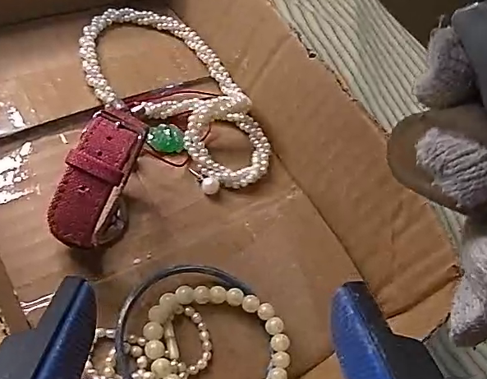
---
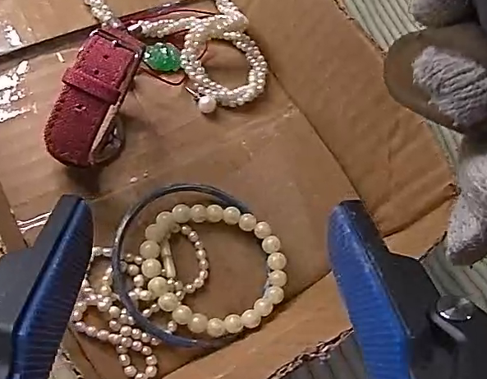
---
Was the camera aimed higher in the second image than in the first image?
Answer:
no
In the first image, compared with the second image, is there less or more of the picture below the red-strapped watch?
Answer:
less
